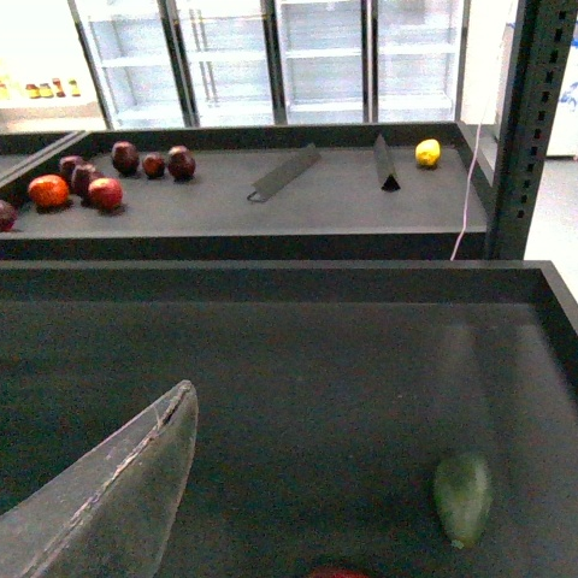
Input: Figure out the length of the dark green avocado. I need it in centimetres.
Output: About 8.8 centimeters
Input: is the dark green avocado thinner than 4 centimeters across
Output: No
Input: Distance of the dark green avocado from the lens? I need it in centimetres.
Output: About 46.6 centimeters
